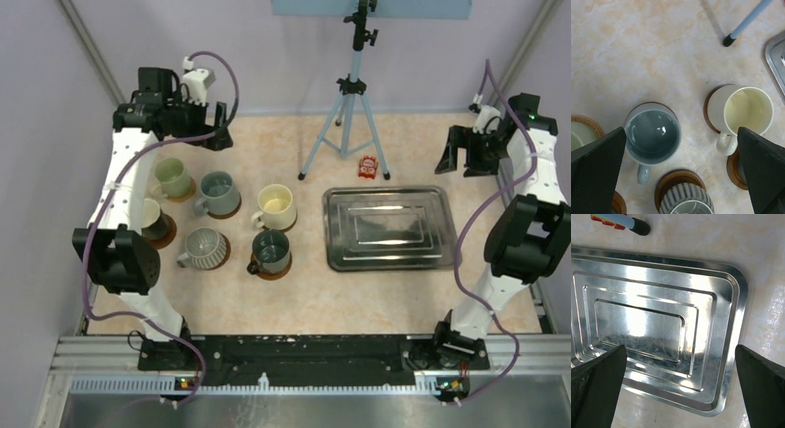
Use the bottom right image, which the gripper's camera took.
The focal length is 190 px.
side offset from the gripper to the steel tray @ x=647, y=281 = 5.5 centimetres to the left
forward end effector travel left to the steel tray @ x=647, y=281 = 16.5 centimetres
